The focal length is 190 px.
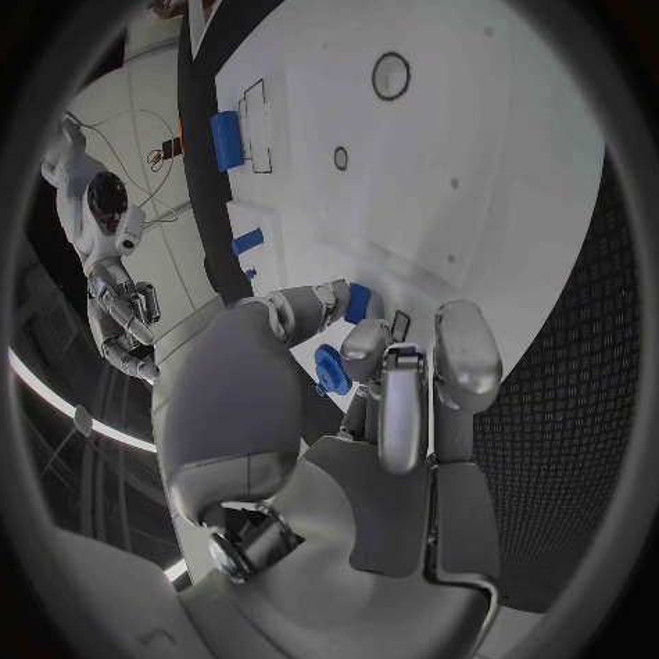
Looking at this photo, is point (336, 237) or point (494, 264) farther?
point (336, 237)

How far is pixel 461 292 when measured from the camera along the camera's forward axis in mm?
87

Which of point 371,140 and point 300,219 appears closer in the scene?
point 371,140

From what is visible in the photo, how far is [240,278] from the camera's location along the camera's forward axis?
40.4 cm

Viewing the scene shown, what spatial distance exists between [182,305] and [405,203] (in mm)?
1699

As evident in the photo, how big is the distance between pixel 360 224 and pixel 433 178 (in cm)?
5.1

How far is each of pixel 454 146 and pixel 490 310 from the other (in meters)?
0.067

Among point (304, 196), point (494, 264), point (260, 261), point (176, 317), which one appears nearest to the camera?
point (494, 264)

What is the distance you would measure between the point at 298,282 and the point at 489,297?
0.576ft

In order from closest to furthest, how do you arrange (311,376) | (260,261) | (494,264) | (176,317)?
1. (494,264)
2. (260,261)
3. (311,376)
4. (176,317)

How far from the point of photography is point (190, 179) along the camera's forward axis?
1.695 feet

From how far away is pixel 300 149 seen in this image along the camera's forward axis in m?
0.121

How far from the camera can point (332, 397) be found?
0.277m

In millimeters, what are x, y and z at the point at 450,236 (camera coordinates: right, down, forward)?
(58, -36, 76)

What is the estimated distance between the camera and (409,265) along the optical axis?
10.5 centimetres

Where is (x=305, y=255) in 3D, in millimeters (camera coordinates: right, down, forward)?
(-23, -57, 175)

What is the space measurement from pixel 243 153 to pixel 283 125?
0.330 ft

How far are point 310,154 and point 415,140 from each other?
83 millimetres

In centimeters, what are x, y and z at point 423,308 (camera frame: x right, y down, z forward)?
(5.7, -1.0, 10.4)

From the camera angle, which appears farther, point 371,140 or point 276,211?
point 276,211

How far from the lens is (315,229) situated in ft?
0.495

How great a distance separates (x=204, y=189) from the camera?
39.0 cm

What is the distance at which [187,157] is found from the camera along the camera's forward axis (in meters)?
0.447
